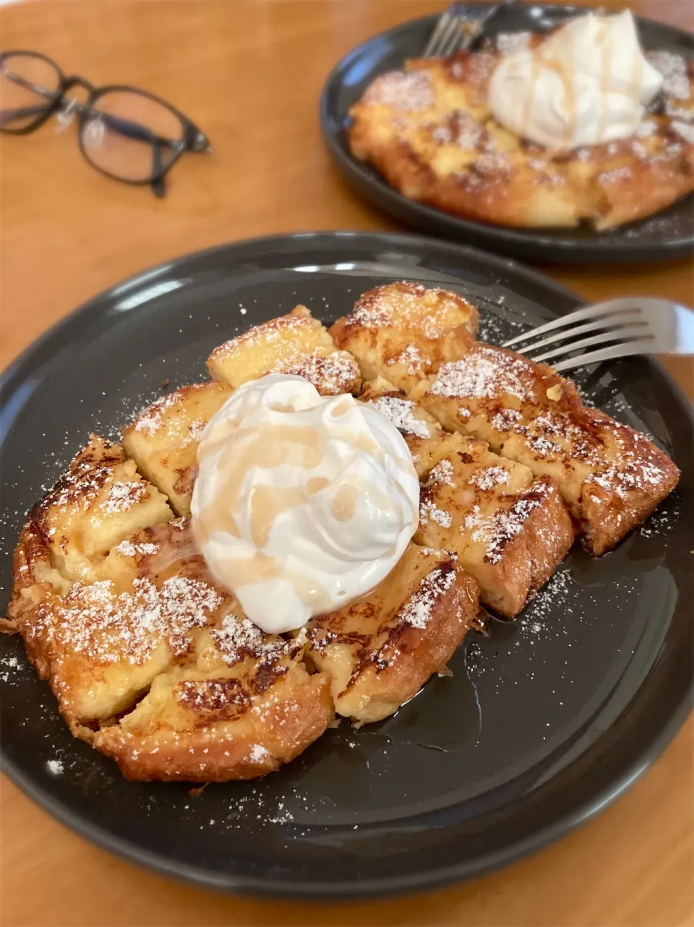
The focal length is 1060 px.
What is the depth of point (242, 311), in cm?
39.3
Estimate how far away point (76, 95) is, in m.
0.527
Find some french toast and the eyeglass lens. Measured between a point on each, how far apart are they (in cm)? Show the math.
French toast: pixel (366, 650), depth ≈ 29.8 cm
Eyeglass lens: pixel (131, 134), depth ≈ 50.9 cm
Difference in the image plane ≈ 23.7 cm
Depth difference = 50.9 − 29.8 = 21.1 cm
Distance = √(difference in the image plane² + depth difference²) = √(23.7² + 21.1²) = 31.7 cm
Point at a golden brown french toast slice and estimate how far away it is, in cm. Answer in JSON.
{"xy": [165, 664], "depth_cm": 29.9}
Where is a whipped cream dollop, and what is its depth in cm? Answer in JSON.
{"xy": [301, 500], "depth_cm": 28.9}
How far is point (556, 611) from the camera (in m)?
0.316
